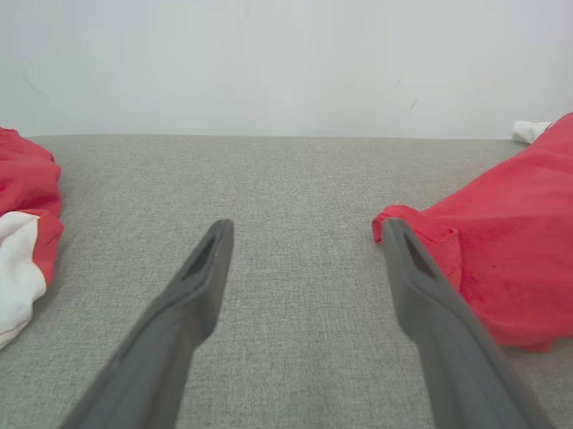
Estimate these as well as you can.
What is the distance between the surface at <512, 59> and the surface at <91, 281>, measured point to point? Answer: Straight line: 66.8 cm.
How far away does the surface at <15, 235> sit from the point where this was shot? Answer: Estimated at 22.1 cm.
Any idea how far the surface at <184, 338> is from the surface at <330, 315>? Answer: About 14.3 cm.
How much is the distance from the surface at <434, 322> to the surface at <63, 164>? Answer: My estimate is 39.5 cm.
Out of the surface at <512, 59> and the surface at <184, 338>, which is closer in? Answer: That would be the surface at <184, 338>.
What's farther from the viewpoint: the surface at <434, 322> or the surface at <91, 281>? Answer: The surface at <91, 281>, by depth.
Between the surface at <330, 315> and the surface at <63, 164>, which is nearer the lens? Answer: The nearer one is the surface at <330, 315>.
